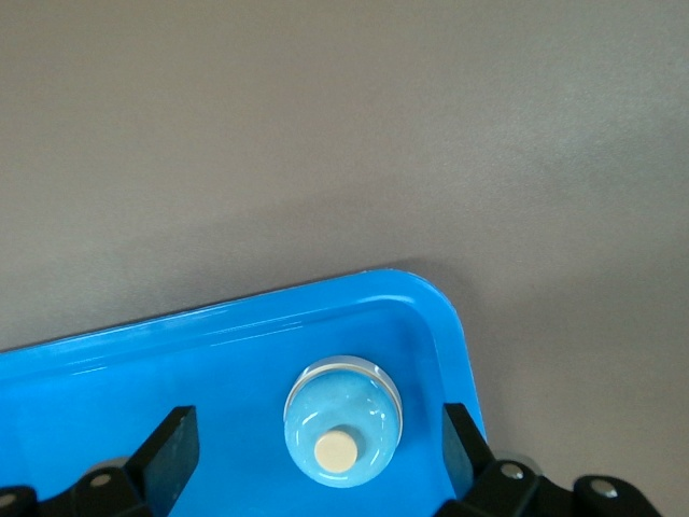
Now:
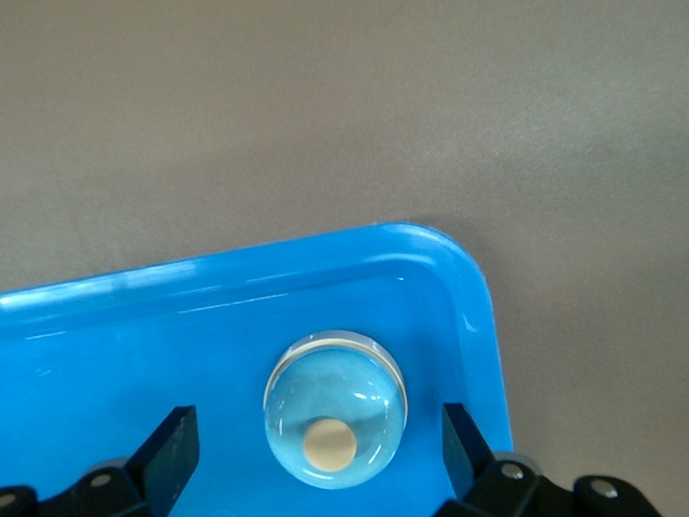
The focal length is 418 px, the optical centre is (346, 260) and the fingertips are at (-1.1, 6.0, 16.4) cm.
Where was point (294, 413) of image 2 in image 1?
[308, 425]
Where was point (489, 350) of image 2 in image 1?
[462, 370]
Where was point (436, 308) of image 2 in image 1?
[421, 335]
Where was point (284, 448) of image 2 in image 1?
[301, 455]
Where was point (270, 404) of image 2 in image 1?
[289, 418]
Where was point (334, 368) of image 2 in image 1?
[339, 388]
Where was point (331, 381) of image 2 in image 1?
[336, 399]
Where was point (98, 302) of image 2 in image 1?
[142, 342]
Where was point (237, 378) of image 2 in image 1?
[261, 397]
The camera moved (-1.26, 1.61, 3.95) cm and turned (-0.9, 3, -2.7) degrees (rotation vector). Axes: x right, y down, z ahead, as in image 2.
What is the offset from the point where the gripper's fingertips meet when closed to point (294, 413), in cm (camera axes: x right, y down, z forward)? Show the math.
Match in image 1: (308, 425)
Lens distortion: small, but there's too little parallax to triangulate reliably
Depth by eye ≈ 16.0 cm
Right of the camera = (x - centre x) * depth / focal length = (294 - 346) * 16.0 / 418 = -2.0 cm
Down from the camera = (y - centre y) * depth / focal length = (413 - 260) * 16.0 / 418 = 5.9 cm
From the fingertips = (right, down, depth) - fingertips = (-2.0, 5.9, 16.0) - (-1.1, 6.0, 16.4) = (-0.9, -0.1, -0.4) cm
Would the fingertips close on that exact spot? yes
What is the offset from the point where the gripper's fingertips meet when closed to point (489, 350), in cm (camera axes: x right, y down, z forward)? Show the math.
Match in image 1: (462, 370)
Lens distortion: small
With the camera's turn undone = (462, 370) rotated by (0.9, -3, 2.7) degrees = (433, 366)
Disparity in x = 433 - 489 = -56 px
Pixels from centre = 433 - 346 = 87 px
Depth = (focal length * move right - pixels from centre * move ahead) / disparity = (418 * (-1.26) - 87 * 3.95) / (-56) = (-526.68 - 343.65) / (-56) = -870.33 / (-56) = 15.5 cm
Right of the camera = (x - centre x) * depth / focal length = (489 - 346) * 15.5 / 418 = 5.3 cm
Down from the camera = (y - centre y) * depth / focal length = (350 - 260) * 15.5 / 418 = 3.3 cm
From the fingertips = (right, down, depth) - fingertips = (5.3, 3.3, 15.5) - (-1.1, 6.0, 16.4) = (6.4, -2.7, -0.9) cm
Would the fingertips close on that exact spot? no
